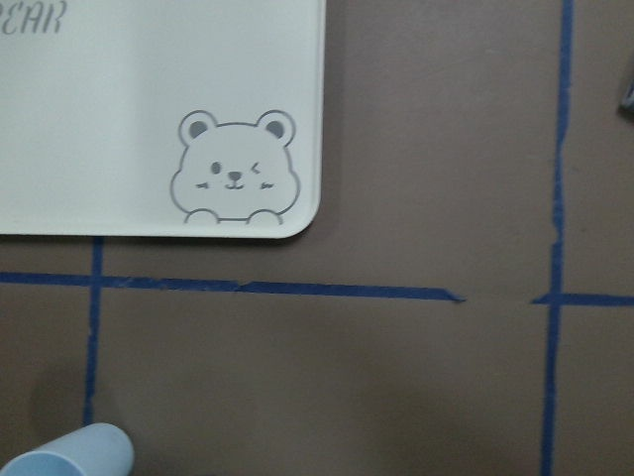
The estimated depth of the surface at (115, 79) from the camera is 41 cm.
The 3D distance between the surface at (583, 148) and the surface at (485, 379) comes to 21 cm.
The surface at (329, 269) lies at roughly 39 cm from the camera.
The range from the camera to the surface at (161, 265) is 40 cm.
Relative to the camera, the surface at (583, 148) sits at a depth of 38 cm.
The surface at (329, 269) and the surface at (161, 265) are 15 cm apart.
